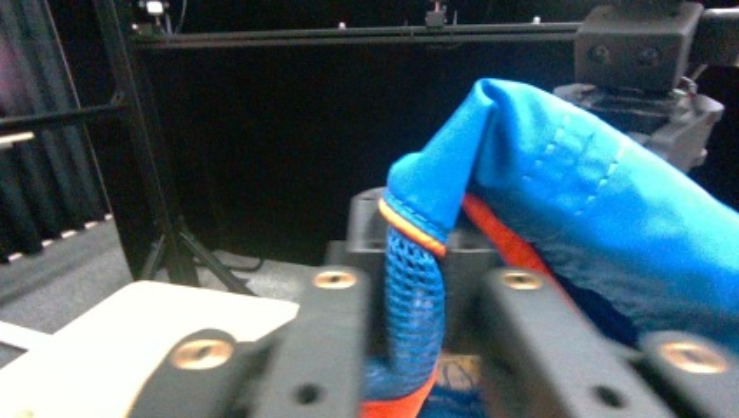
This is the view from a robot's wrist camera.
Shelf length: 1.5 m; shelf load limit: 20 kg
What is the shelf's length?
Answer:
1.5 m
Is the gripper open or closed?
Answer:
Partly open, around blue fabric
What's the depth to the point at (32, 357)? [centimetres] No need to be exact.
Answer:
45 cm.
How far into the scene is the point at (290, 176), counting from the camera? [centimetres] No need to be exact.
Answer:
135 cm.
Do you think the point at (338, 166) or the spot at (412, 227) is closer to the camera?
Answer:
The spot at (412, 227).
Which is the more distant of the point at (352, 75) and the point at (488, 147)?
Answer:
The point at (352, 75).
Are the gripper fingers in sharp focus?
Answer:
No, the gripper fingers in the foreground look blurry.
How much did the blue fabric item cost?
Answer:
I can't tell its price from the photo.
